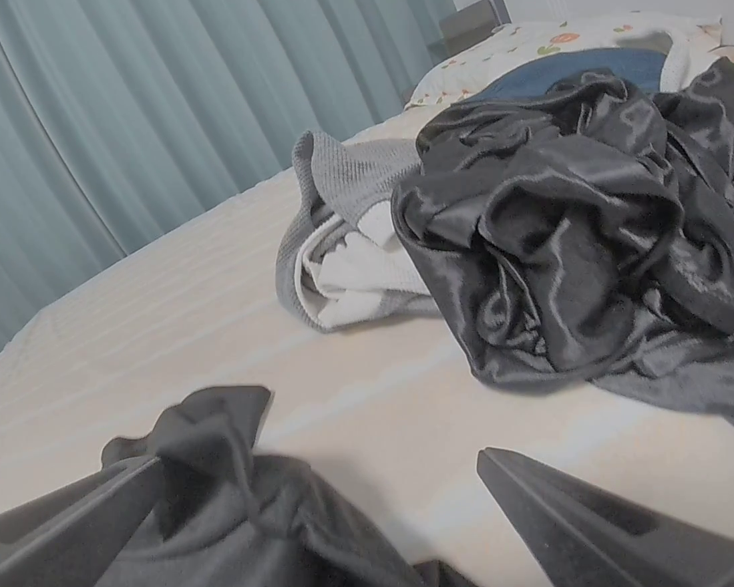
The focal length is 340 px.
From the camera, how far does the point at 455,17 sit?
1133mm

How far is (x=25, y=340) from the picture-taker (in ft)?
2.222

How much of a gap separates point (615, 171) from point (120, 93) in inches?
59.98

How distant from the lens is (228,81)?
3.570 ft

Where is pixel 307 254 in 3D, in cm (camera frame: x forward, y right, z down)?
(22.8, -3.9, -2.6)

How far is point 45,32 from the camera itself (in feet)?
2.508

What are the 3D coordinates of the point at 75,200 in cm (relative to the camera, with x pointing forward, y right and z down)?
(110.9, -121.7, -39.6)

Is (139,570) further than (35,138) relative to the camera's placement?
No

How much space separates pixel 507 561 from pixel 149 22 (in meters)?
1.583

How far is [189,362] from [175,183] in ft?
4.005

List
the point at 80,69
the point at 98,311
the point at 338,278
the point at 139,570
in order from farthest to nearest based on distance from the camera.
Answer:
the point at 80,69, the point at 98,311, the point at 338,278, the point at 139,570

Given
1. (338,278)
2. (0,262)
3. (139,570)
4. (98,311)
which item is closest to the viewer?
(139,570)

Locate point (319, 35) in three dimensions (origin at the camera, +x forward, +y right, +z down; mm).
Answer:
(1092, -146, -963)

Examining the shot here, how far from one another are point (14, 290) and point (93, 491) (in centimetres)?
204.0

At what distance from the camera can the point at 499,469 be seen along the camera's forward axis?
0.286 ft

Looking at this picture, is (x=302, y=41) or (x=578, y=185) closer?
(x=578, y=185)

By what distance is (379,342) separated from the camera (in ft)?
0.692

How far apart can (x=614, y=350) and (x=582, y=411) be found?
0.027 metres

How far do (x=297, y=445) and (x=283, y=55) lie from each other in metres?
1.364

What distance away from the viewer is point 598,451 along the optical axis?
0.114m

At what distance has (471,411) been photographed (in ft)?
0.493

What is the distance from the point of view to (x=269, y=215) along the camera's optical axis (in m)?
0.577

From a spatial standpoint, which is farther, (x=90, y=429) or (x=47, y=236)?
(x=47, y=236)
